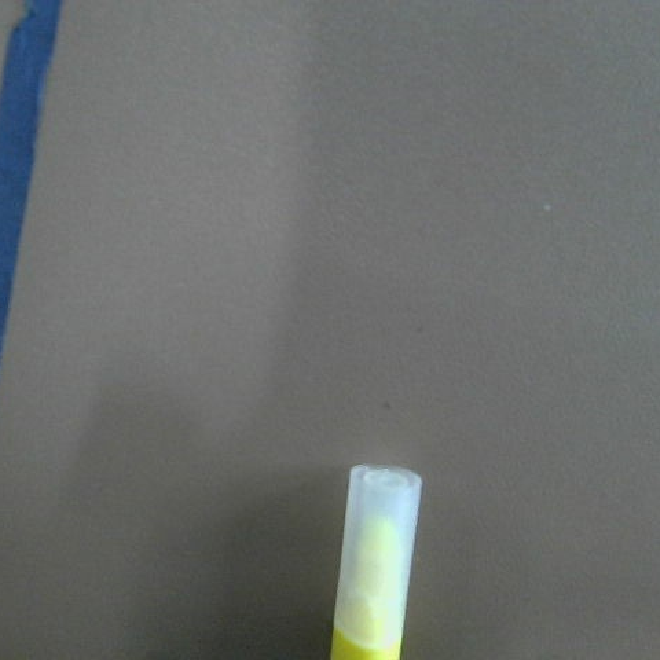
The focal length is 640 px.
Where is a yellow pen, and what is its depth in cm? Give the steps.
Position in the image: (376, 564)
Endpoints: (340, 560), (410, 568)
Apparent size = sqrt((410 - 340)^2 + (568 - 560)^2) = 70 px
Actual size ≈ 1.5 cm
Depth = focal length * actual size / apparent size = 640 * 1.5 / 70 = 13.7 cm
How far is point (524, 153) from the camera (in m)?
0.138
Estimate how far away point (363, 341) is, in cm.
14.3
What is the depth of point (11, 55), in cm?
13.7
